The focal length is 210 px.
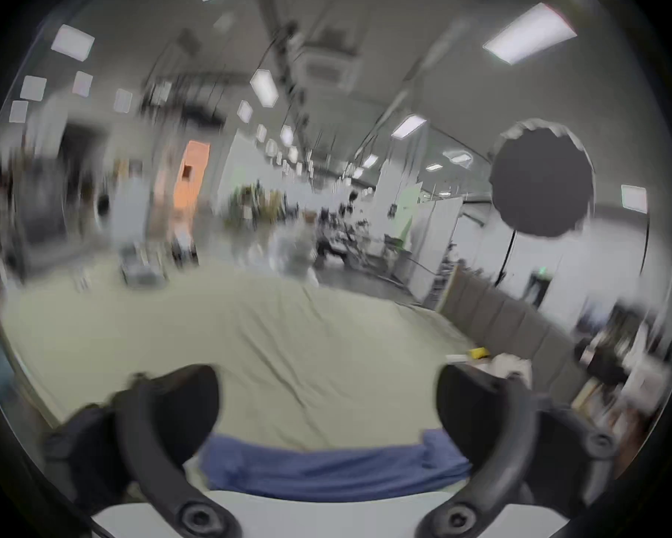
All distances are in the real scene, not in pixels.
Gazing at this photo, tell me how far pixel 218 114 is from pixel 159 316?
789.4cm

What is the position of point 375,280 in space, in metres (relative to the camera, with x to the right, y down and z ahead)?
(0.718, 0.206, 3.777)

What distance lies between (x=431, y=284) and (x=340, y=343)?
2.65 m

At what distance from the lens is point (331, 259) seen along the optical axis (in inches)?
148.45

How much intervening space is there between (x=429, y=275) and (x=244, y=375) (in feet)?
10.35

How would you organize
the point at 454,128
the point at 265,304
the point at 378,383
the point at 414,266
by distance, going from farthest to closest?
the point at 454,128 → the point at 414,266 → the point at 265,304 → the point at 378,383

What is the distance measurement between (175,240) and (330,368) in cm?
95.7

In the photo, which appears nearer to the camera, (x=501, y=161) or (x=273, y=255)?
(x=501, y=161)

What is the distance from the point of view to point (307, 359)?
55.8 cm

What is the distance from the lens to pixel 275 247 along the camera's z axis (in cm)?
380.5

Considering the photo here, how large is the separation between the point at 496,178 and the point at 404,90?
440.5cm

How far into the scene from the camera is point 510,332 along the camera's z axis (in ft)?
2.59

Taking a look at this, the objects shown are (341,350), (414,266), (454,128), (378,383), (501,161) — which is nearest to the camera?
(378,383)

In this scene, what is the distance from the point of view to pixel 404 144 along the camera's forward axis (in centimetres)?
572.4

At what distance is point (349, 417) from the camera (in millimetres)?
405

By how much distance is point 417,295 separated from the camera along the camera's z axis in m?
3.25

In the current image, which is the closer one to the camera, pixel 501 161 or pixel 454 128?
pixel 501 161

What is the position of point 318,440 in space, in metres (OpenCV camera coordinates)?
(-0.032, 0.337, 0.324)

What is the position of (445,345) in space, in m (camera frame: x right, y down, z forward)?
(0.545, 0.380, 0.917)

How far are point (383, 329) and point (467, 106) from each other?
6474 millimetres

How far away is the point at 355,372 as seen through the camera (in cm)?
57.3

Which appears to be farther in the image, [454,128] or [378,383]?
[454,128]

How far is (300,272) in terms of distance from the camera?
9.655 ft
